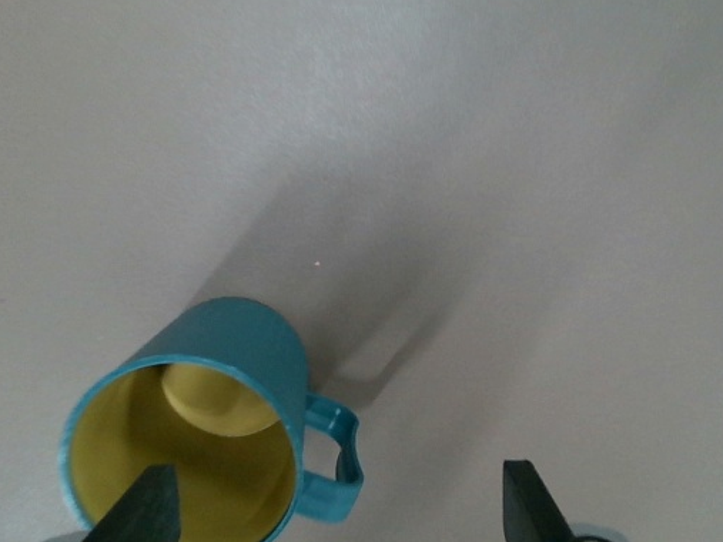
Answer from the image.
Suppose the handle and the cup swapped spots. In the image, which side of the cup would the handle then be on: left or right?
left
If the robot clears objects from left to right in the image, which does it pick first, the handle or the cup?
the cup
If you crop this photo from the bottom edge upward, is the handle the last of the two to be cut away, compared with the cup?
no
